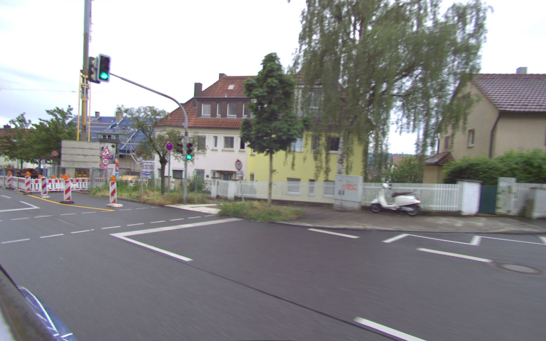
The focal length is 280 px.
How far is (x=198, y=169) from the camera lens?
25621 millimetres

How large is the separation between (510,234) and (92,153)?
29.6 metres

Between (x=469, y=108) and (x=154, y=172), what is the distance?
2880 centimetres

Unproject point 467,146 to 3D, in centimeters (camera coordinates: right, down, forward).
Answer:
(1271, -144, 1816)

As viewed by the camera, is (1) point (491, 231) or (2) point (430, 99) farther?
(2) point (430, 99)

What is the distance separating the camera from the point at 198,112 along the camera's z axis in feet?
86.0

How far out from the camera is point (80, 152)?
2564 cm

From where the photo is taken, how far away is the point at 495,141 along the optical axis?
14870 mm

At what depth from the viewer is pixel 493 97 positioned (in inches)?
607

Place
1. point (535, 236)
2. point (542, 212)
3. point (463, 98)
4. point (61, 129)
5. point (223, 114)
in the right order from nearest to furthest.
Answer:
point (535, 236), point (542, 212), point (463, 98), point (223, 114), point (61, 129)

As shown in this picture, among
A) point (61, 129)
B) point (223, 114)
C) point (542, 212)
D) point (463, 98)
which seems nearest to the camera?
point (542, 212)

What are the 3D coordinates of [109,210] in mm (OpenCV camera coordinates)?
(-7415, 1860, 13221)

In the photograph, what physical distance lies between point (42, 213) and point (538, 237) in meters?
16.9

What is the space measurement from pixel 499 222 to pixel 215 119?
21.5 meters

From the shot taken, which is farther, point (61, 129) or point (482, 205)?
point (61, 129)

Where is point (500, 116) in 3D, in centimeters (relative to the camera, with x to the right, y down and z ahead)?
(1172, -263, 1436)

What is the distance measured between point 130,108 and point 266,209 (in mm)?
9222

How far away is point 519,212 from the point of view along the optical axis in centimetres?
1053

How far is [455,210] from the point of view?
10272 millimetres

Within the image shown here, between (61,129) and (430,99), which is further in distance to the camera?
(61,129)

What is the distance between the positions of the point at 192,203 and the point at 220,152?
10.9 meters

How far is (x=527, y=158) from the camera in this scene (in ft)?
35.5

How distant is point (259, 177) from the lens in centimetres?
2046
